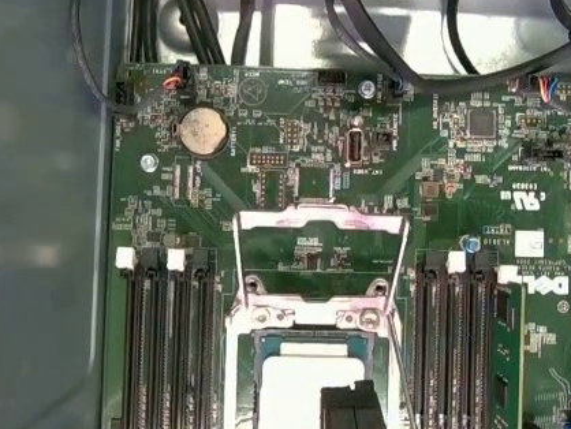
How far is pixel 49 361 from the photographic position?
197 millimetres

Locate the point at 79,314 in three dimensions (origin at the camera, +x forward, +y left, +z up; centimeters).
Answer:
(22.2, 8.1, -4.0)

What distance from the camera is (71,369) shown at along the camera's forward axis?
8.49 inches

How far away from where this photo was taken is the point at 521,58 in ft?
0.81

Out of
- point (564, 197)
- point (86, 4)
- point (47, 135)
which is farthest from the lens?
point (564, 197)

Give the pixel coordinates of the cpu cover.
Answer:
[323,216]

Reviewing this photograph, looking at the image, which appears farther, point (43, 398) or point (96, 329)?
point (96, 329)

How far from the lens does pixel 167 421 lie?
0.781 feet

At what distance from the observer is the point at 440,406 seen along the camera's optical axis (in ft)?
0.77

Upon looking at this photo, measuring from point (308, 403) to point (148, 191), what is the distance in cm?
11.3

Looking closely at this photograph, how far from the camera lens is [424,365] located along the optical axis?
0.765ft

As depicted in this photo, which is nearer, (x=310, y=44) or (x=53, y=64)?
(x=53, y=64)

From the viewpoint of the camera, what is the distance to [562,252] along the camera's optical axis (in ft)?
0.77

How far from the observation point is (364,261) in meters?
0.24

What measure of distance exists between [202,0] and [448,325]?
18.3 centimetres

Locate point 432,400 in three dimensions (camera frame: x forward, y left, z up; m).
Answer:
(0.235, -0.064, -0.081)

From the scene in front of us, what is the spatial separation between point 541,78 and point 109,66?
183mm

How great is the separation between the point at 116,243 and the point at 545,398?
0.655ft
